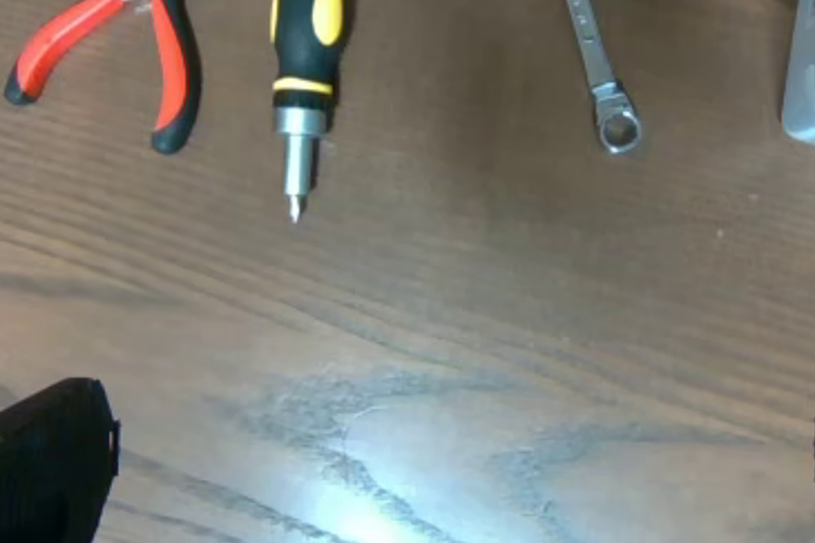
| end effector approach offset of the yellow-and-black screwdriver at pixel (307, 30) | 22.4 centimetres |
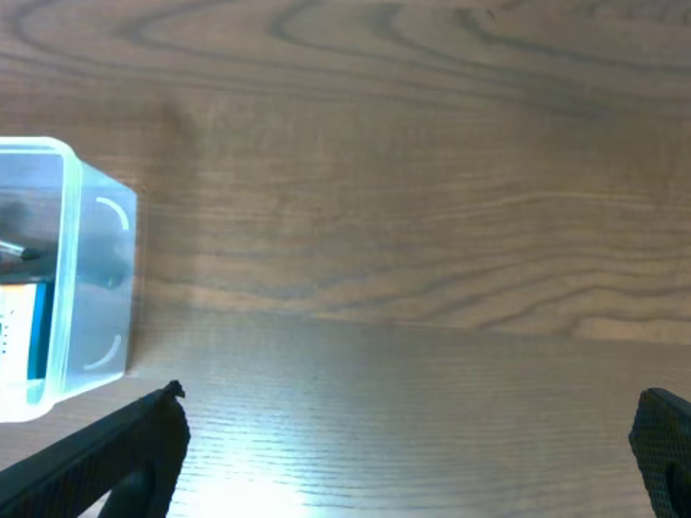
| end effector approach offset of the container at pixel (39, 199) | 31.0 centimetres |
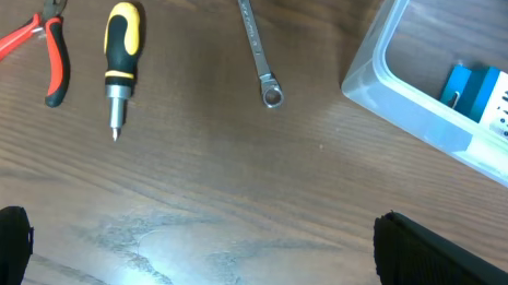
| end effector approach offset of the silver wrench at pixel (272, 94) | 22.0 centimetres |
